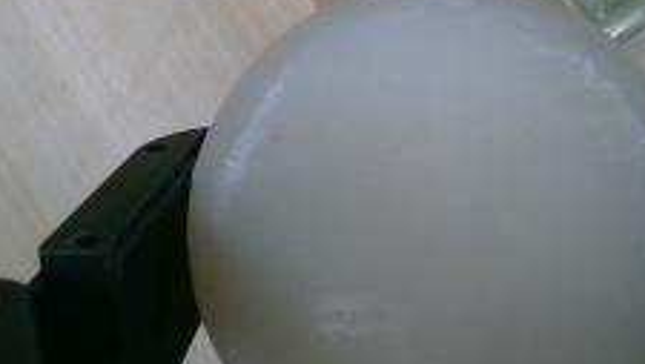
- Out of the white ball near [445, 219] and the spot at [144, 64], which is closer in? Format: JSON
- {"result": "white ball near [445, 219]"}
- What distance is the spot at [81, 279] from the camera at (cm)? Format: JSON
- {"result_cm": 6.8}
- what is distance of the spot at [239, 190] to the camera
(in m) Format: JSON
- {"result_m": 0.076}
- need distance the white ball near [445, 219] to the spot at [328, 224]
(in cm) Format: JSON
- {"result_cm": 1.4}
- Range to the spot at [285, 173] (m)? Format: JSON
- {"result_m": 0.074}
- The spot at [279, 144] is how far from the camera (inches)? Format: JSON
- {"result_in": 2.9}
